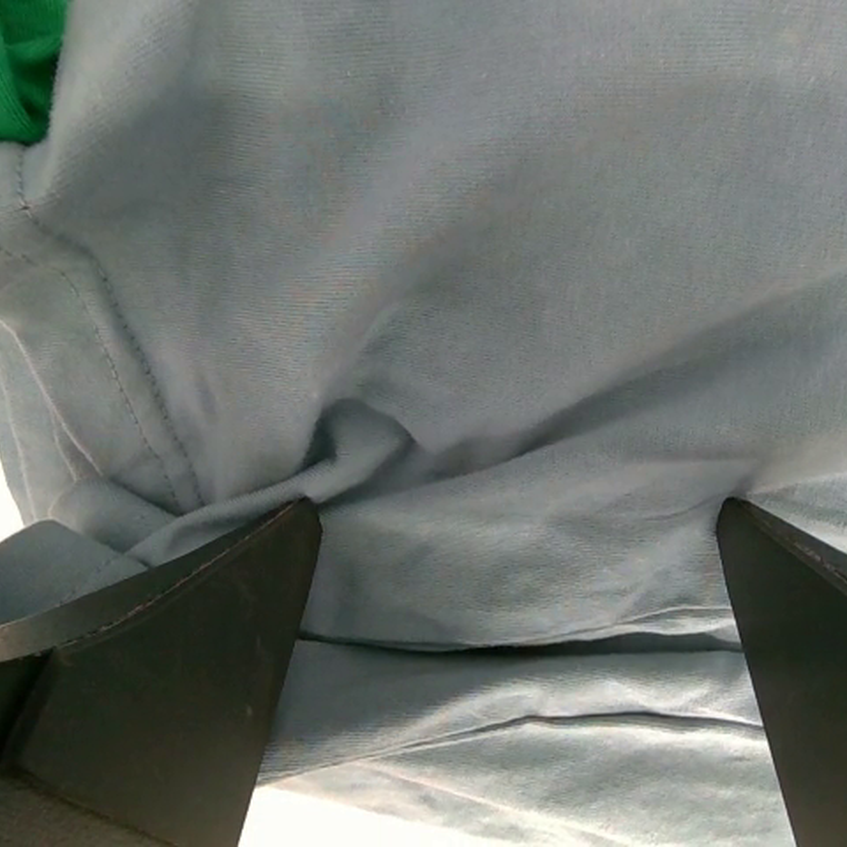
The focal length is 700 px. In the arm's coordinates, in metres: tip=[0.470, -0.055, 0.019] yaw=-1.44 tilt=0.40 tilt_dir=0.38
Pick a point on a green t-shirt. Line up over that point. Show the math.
Green t-shirt: at (7, 39)
Going straight down, the gripper lands at: (515, 514)
Gap right in the image ≈ -0.079 m
Gap up in the image ≈ 0.090 m
Image right, in the arm's axes = (cos(yaw), sin(yaw)) = (cos(-1.44), sin(-1.44)) = (0.130, -0.991)
Image up, in the arm's axes = (-sin(yaw), cos(yaw)) = (0.991, 0.130)
Move = gap right · image right + gap up · image up = -0.079 · (0.130, -0.991) + 0.090 · (0.991, 0.130) = (0.079, 0.090) m
New position = tip + move = (0.470, -0.055) + (0.079, 0.090) = (0.549, 0.035) m
Length of the move = √(0.079² + 0.090²) = 0.120 m
Lined up to begin with (within 0.02 m)? 0.120 ≥ 0.02, so no
